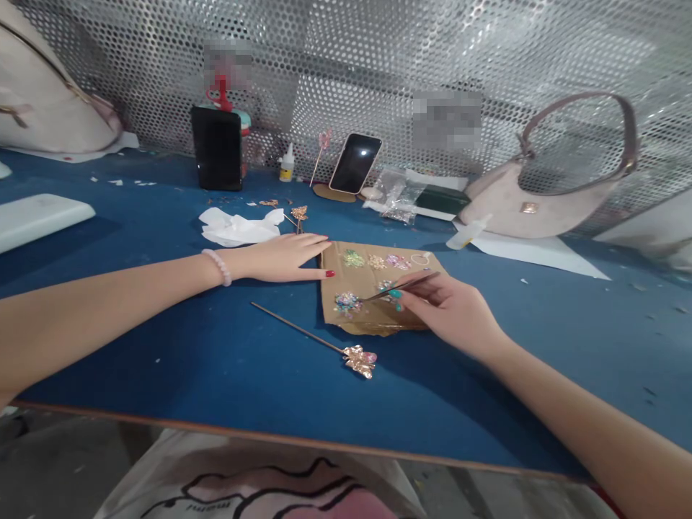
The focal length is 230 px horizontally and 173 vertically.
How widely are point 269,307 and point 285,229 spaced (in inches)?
7.39

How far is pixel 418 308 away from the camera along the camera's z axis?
0.791 feet

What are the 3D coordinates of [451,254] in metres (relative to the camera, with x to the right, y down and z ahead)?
(0.188, -0.013, 0.455)

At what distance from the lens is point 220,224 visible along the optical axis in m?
0.294

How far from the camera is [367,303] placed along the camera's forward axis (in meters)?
0.277

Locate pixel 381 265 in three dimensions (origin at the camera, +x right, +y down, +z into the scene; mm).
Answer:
(49, 11, 347)

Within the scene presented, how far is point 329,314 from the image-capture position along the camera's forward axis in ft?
0.814

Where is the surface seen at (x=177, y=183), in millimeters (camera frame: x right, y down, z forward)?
(-318, -191, 379)

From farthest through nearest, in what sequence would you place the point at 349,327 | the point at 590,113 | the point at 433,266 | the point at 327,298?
the point at 590,113 → the point at 433,266 → the point at 327,298 → the point at 349,327

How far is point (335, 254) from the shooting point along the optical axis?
13.20 inches

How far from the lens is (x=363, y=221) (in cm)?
45.6

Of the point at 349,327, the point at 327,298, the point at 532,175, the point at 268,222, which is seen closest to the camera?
the point at 349,327

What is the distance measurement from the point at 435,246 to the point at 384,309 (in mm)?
241

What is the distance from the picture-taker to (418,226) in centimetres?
50.9

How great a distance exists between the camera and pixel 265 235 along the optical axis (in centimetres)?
31.8

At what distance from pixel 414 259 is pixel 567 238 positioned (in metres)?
0.621

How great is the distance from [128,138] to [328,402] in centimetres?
76.0

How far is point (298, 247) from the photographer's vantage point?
11.67 inches

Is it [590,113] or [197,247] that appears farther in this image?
[590,113]

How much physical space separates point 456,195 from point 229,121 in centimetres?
49.9

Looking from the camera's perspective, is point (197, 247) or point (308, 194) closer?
point (197, 247)

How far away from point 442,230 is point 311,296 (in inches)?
15.24

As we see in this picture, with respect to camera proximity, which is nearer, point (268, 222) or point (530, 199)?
point (268, 222)
